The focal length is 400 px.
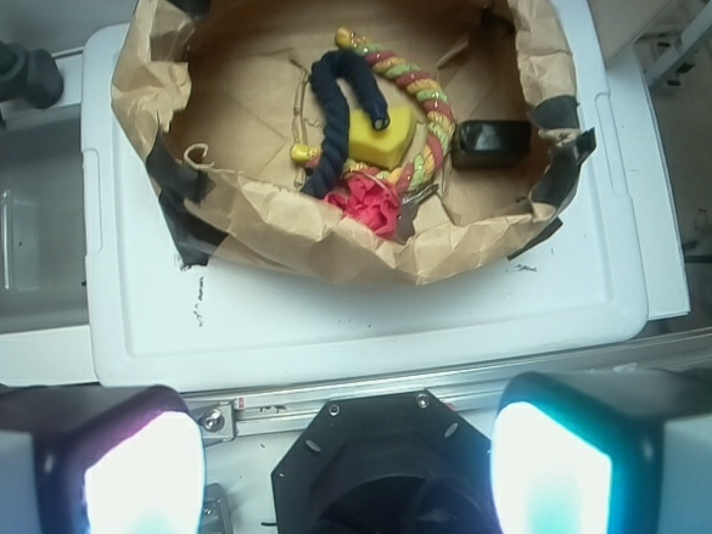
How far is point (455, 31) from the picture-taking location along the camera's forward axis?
31.1 cm

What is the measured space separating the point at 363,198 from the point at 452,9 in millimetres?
171

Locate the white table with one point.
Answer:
[366, 325]

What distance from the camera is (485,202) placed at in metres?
0.297

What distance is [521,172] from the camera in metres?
0.290

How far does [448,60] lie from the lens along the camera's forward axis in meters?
0.309

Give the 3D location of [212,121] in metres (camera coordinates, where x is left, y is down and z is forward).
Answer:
(0.109, -0.112, 0.299)

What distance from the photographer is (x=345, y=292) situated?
11.92 inches

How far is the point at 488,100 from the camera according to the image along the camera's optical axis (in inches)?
11.93

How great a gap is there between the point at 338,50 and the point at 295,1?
0.051 meters

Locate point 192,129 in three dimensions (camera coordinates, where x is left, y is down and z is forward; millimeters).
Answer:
(124, -105, 297)

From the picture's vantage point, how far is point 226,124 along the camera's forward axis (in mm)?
300

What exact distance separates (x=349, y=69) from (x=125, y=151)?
0.189 meters

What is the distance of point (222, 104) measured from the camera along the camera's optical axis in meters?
0.301

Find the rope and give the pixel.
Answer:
(336,105)
